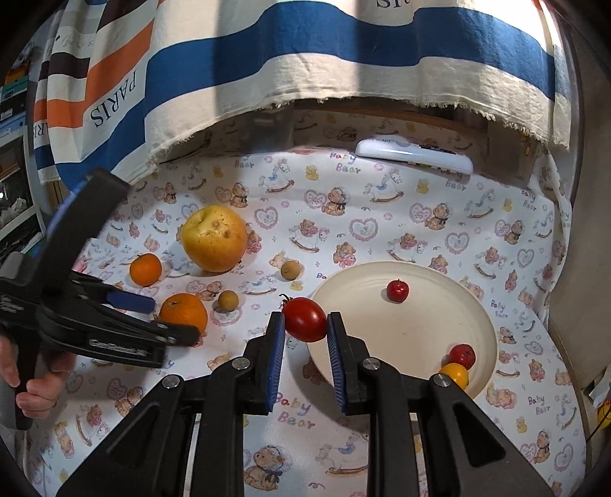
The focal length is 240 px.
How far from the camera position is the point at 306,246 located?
1.043ft

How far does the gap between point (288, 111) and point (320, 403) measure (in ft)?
1.082

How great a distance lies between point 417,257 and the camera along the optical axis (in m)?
0.288

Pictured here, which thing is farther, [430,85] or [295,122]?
[295,122]

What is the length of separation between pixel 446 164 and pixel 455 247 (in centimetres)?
11.7

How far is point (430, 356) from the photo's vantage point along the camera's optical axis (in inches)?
7.14

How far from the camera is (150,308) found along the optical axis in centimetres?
20.1

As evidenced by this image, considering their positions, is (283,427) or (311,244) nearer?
(283,427)

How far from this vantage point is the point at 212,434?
0.043 metres

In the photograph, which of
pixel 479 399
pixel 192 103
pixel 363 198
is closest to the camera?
pixel 479 399

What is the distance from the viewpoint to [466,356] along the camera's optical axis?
0.154 metres

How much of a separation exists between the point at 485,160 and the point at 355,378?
0.355m

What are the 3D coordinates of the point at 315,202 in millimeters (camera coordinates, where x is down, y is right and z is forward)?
(-69, 12, 288)

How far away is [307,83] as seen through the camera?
0.164m

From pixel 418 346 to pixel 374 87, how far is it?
301mm

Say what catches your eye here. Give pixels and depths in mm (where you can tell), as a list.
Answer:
- glossy red oval tomato [304,319]: 117 mm
- round cream plate [420,332]: 205 mm
- small red cherry fruit [397,291]: 240 mm
- small yellow tomato [454,375]

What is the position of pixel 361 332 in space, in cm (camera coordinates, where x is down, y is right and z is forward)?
(7.1, 5.3, 21.1)

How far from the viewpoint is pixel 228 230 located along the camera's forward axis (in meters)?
0.270
